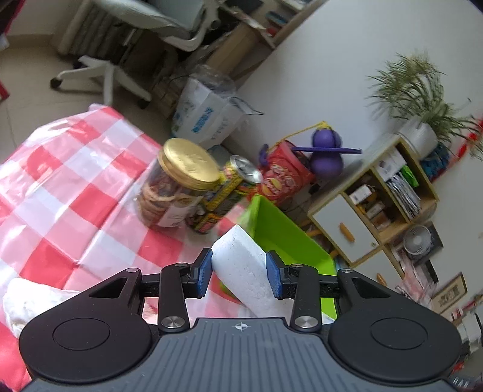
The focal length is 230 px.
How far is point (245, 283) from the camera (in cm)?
13.1
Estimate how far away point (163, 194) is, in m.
0.267
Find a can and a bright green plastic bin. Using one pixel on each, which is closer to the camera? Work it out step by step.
Can: at (229, 193), depth ≈ 30.7 cm
Bright green plastic bin: at (287, 238), depth ≈ 47.8 cm
Depths: 30.7 < 47.8
Closer: can
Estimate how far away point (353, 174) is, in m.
0.983
